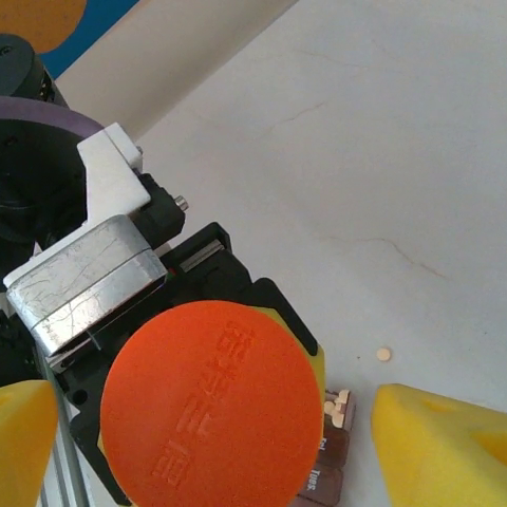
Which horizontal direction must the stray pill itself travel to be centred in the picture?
Left.
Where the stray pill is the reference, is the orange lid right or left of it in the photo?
Left.
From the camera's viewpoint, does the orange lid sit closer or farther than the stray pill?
Closer.
